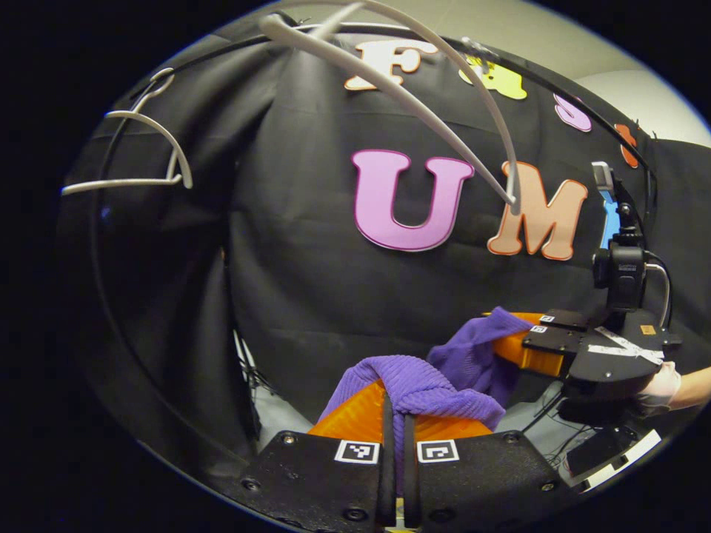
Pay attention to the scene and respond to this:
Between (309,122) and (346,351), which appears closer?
(309,122)

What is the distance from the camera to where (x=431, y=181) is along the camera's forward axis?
1.723 feet

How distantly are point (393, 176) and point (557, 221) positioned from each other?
47.3 cm

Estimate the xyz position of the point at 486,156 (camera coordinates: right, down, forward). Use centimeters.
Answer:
(31.0, -31.8, 46.2)

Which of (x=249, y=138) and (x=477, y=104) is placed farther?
(x=249, y=138)

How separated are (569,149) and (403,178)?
0.541 metres

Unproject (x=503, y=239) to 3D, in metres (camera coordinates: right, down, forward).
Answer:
(0.368, -0.081, 0.509)

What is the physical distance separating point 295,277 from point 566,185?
81.3cm

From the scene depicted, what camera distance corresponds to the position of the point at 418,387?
0.102 metres

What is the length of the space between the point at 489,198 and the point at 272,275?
613 mm

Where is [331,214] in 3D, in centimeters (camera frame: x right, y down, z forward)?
(-6.3, -14.6, 57.4)

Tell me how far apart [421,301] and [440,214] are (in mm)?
264

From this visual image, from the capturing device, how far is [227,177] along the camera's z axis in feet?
1.736

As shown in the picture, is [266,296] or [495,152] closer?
[495,152]

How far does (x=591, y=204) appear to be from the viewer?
1.386ft

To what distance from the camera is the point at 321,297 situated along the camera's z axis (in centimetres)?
62.7

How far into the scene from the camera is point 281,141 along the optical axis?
537 mm

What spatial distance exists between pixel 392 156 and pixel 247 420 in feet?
3.497

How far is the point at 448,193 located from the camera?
1.706 ft

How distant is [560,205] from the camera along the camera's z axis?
44.5cm

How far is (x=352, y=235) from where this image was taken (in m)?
0.581
